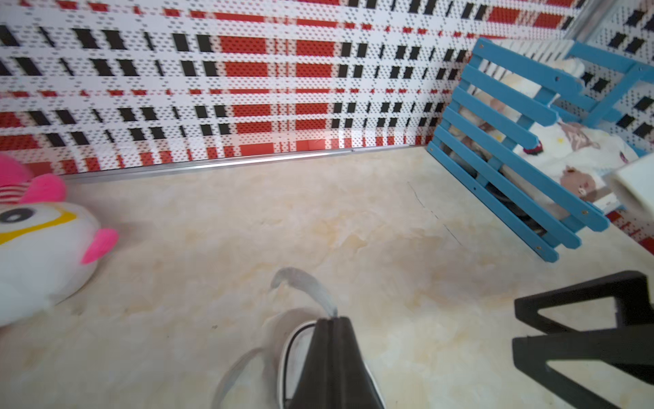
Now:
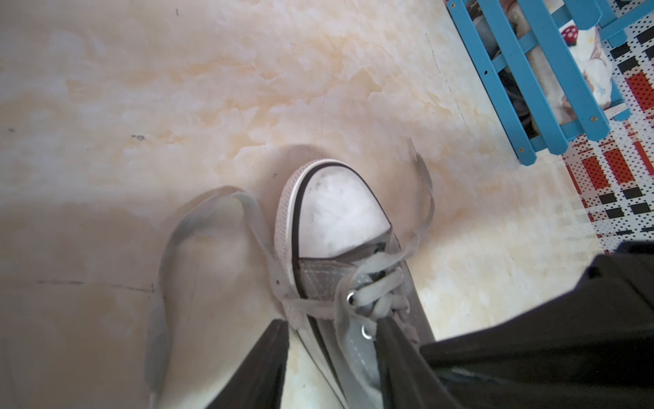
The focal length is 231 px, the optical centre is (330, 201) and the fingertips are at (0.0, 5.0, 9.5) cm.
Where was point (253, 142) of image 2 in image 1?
[274, 312]
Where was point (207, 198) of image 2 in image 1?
[244, 358]
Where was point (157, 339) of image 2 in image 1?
out of view
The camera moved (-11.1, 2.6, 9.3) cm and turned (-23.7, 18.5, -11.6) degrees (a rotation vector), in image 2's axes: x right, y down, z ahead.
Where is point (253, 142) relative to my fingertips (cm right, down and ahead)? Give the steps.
Same point in image 1: (274, 312)
Lens distortion: small
With the camera's turn undone = (274, 312) rotated by (23.7, -18.5, 11.6) degrees = (181, 195)
Shift in x = 181 − 253 = -72 px
Pixels from centre = 181 − 330 = -149 px
Depth = (focal length × move right − pixels from centre × move ahead) / shift = (231 × (-11.1) − (-149) × 9.3) / (-72) = (-2564.1 − (-1385.7)) / (-72) = -1178.4 / (-72) = 16.4 cm
Right of the camera ≈ -5.5 cm
Down from the camera ≈ -3.9 cm
Offset = (right, down, depth) − fingertips = (-5.5, -3.9, 16.4) − (0.0, 5.0, 9.5) = (-5.5, -8.9, 6.9) cm
Between the fingers? no
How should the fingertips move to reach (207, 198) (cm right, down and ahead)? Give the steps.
Same point in image 1: (244, 358)
Lens distortion: small
With the camera's turn undone = (244, 358) rotated by (23.7, -18.5, 11.6) degrees = (145, 234)
Shift in x = 145 − 207 = -62 px
Pixels from centre = 145 − 330 = -185 px
Depth = (focal length × move right − pixels from centre × move ahead) / shift = (231 × (-11.1) − (-185) × 9.3) / (-62) = (-2564.1 − (-1720.5)) / (-62) = -843.6 / (-62) = 13.6 cm
Right of the camera = (x − centre x) × depth / focal length = (207 − 330) × 13.6 / 231 = -7.2 cm
Down from the camera = (y − centre y) × depth / focal length = (198 − 201) × 13.6 / 231 = -0.2 cm
Offset = (right, down, depth) − fingertips = (-7.2, -0.2, 13.6) − (0.0, 5.0, 9.5) = (-7.2, -5.2, 4.1) cm
Between the fingers? no
